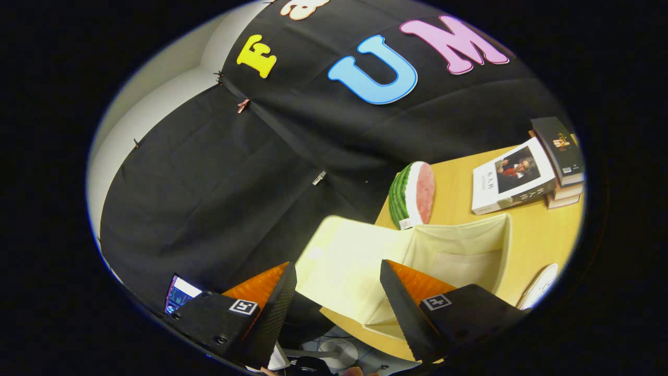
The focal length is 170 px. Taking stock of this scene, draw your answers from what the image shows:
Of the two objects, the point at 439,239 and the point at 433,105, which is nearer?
the point at 439,239

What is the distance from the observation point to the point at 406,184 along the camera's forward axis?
1.575 feet

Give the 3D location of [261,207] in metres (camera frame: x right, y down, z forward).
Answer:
(-0.383, 0.070, 0.785)

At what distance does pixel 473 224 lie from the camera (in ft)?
0.695

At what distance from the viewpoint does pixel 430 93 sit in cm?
45.9

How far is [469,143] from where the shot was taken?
0.522m

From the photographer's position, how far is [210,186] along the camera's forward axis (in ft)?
2.209

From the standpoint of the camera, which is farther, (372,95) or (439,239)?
(372,95)

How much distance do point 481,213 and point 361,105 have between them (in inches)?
25.52

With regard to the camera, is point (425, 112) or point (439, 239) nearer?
point (439, 239)

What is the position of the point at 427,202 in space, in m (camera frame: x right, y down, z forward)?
(0.269, 0.028, 0.470)

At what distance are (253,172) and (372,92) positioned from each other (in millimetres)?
705

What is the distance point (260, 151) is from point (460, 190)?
3.076 feet

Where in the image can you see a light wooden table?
(537,235)

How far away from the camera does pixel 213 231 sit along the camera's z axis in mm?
635

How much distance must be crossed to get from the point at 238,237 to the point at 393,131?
0.901 m

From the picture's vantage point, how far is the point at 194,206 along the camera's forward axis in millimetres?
611

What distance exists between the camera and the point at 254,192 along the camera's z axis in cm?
78.1
